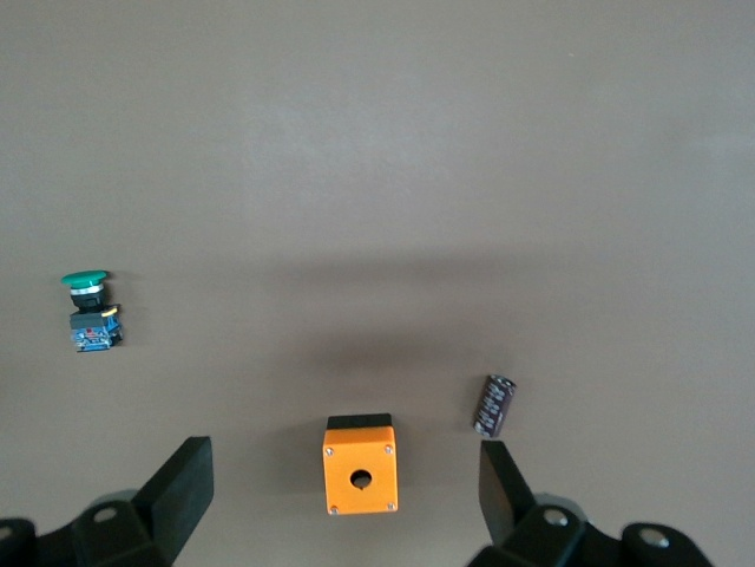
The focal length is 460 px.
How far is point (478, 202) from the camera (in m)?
0.468
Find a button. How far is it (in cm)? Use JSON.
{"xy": [89, 312], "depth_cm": 45.3}
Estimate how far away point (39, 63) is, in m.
0.428
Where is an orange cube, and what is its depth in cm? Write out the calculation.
Pixel: (360, 463)
Edges: (357, 414), (362, 513)
Size in the image = sqrt((362 - 357)^2 + (513 - 414)^2) = 99 px
True size: about 9.9 cm
Depth = focal length * true size / size in the image = 460 * 9.9 / 99 = 46.0 cm
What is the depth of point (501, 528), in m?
0.121
